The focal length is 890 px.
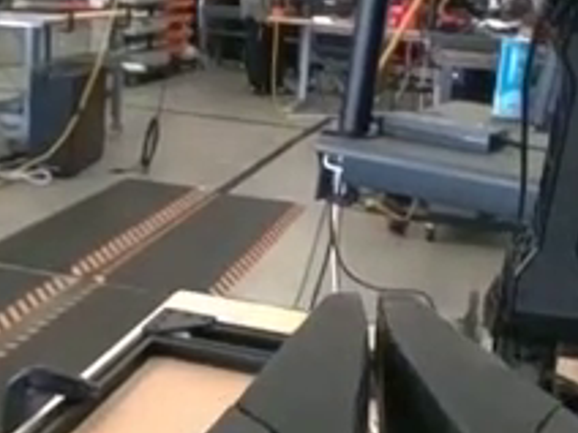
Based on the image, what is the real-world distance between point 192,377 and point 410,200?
0.505 meters

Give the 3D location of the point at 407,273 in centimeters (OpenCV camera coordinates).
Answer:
(46.6, 22.2, 349.1)

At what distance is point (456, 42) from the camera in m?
3.419

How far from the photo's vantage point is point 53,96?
475.5cm

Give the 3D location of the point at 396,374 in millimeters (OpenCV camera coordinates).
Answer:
(11, 15, 87)

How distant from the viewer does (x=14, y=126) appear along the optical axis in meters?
4.846

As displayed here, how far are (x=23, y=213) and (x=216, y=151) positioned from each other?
5.250 feet

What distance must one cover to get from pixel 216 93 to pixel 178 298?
563.9cm

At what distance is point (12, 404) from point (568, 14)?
1.841ft

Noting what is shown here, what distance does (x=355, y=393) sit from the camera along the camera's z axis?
7.6 centimetres

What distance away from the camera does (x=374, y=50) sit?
129.1 cm

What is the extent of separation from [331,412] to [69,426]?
2.383ft

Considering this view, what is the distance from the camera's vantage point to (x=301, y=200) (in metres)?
4.504

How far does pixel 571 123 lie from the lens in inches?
27.67

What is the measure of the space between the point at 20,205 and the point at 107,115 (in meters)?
1.338

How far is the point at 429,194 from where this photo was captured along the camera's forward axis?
1.225 metres

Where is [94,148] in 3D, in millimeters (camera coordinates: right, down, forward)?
(-1081, -382, 4891)

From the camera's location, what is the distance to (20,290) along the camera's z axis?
3.168 metres
